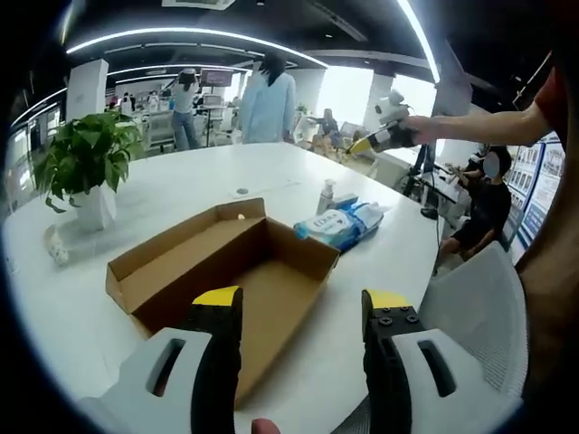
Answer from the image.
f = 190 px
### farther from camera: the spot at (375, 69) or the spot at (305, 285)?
The spot at (375, 69).

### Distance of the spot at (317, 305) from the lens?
~0.308 metres.

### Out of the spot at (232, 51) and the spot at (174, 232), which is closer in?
The spot at (174, 232).

